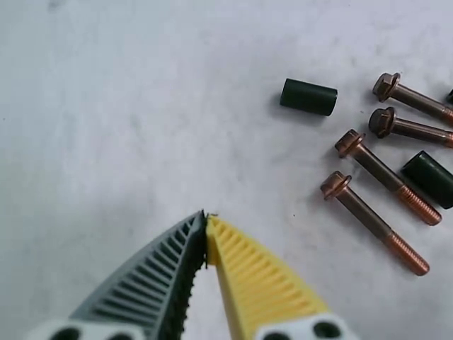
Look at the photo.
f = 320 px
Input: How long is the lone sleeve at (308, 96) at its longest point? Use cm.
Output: I make the lone sleeve at (308, 96) about 3.1 centimetres.
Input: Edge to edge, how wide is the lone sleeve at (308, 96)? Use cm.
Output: About 1.6 centimetres across.
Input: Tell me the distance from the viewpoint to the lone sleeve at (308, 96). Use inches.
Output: Somewhere near 7.4 inches.
